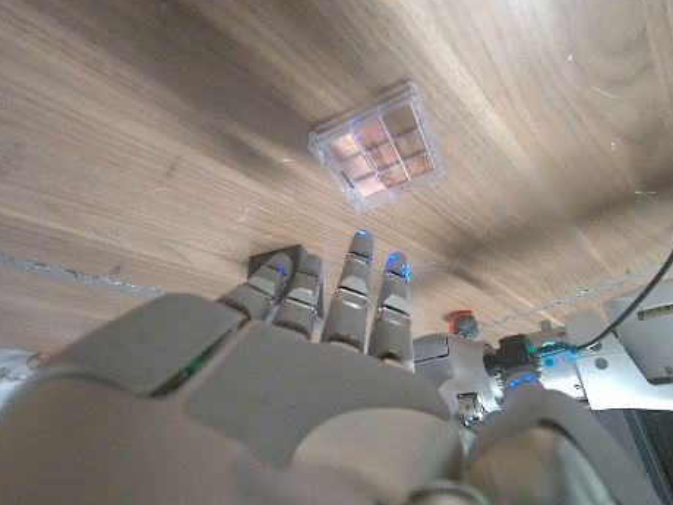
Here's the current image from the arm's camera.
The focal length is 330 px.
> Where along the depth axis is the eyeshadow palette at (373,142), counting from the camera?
~21.0 cm
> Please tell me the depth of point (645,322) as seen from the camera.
~21.8 cm
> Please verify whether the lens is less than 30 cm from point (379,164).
yes
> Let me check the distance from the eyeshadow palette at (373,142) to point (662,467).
~194.8 cm
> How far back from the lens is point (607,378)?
~22.3 cm
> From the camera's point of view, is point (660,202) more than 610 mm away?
no
